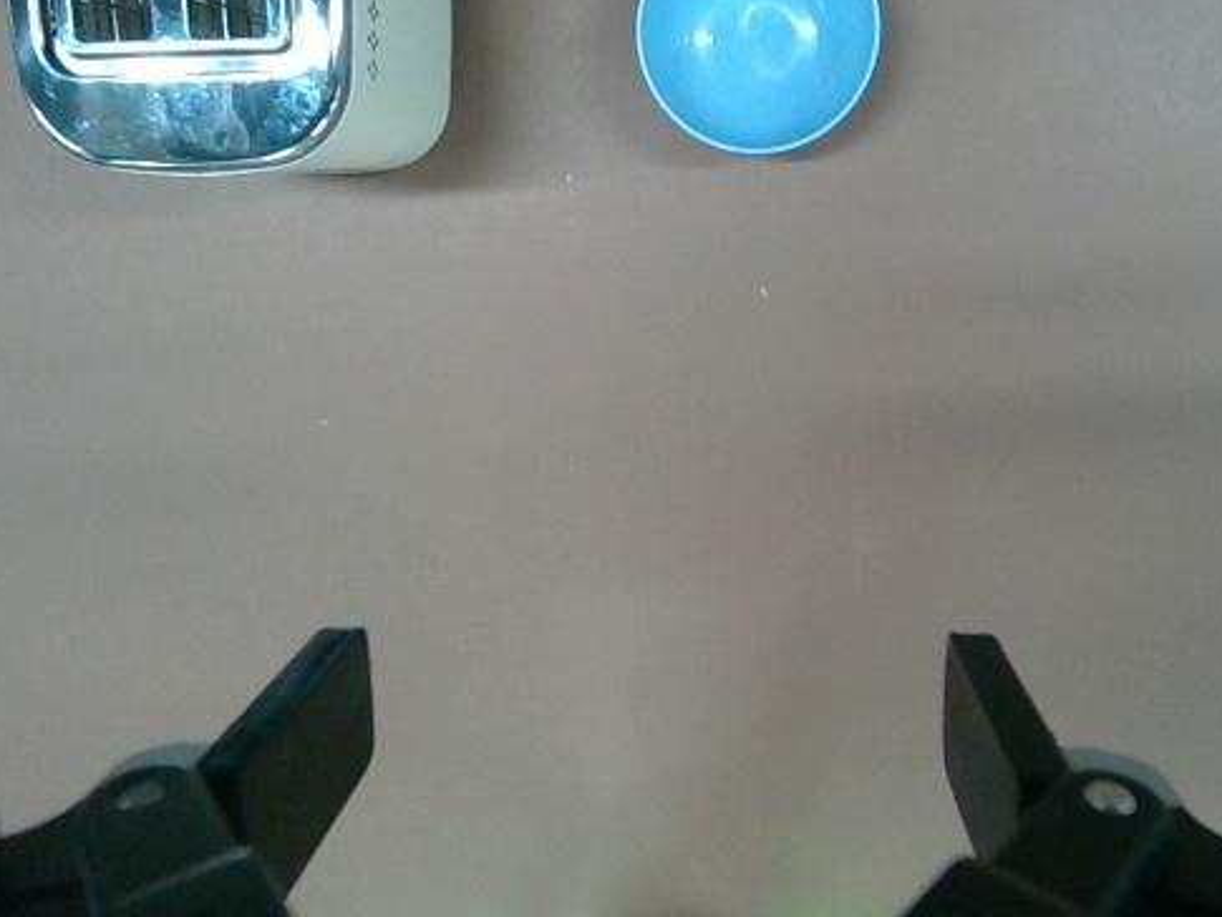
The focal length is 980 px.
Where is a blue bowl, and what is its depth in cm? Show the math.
Location: (757, 8)
Edge pixels: (638, 28), (880, 28)
Size in pixels = 880 - 638 = 242 px
True size ≈ 13.6 cm
Depth = focal length * true size / size in pixels = 980 * 13.6 / 242 = 55.1 cm
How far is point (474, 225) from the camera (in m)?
0.610
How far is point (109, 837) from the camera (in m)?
0.097
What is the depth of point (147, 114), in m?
0.435
